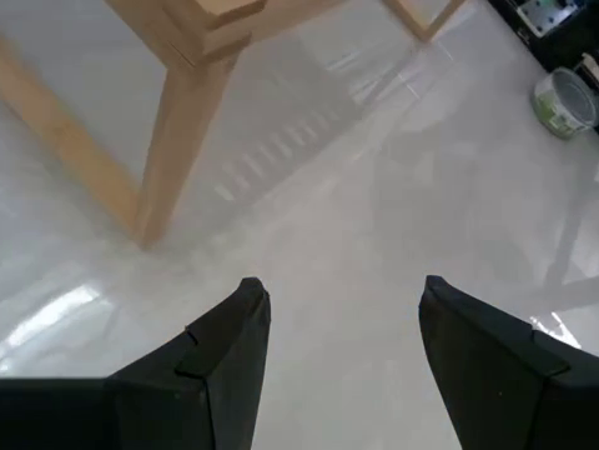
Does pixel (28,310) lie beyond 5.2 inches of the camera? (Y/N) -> Y.
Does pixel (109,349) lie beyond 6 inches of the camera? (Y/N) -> Y.
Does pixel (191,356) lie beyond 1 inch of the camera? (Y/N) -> Y.
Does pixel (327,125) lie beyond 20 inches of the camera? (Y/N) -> N.
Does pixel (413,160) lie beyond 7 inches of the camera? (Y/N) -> Y.
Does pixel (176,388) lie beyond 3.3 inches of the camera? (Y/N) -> N.
